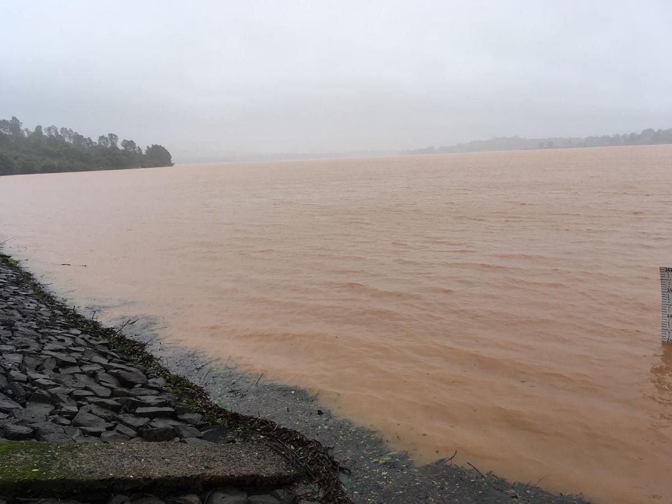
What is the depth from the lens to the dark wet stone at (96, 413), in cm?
465.2
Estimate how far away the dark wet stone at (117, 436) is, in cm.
416.4
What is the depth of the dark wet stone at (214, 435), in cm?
454.3
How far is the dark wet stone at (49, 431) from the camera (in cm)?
405.9
